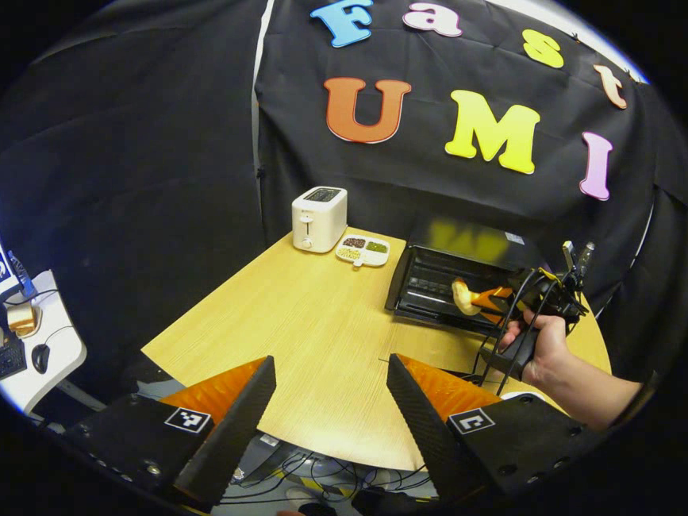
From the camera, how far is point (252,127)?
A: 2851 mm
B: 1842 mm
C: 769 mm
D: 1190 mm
C
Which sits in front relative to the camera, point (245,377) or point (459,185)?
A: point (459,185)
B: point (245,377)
B
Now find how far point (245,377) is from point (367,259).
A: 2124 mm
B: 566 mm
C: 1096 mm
B
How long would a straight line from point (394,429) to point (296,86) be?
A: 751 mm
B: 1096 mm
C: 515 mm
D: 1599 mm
B
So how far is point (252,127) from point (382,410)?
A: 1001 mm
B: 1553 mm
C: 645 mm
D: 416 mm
A
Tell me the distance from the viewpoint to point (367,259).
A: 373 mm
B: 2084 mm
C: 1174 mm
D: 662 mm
D
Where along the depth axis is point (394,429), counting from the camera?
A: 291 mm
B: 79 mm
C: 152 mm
A
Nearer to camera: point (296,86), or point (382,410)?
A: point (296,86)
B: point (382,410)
B
